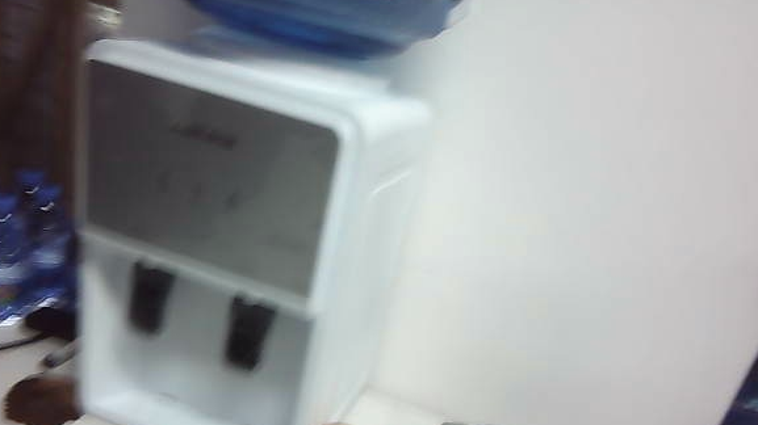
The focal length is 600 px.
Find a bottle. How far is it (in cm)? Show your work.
Position in the image: (0, 261)
Opposite edges: (1, 194), (1, 320)
Size in pixels = 320 − 194 = 126 px
True size ≈ 16.3 cm
Depth = focal length × true size ÷ size in pixels = 600 × 16.3 ÷ 126 = 77.6 cm
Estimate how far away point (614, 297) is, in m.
0.68
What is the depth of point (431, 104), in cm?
66.2
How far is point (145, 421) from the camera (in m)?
0.63
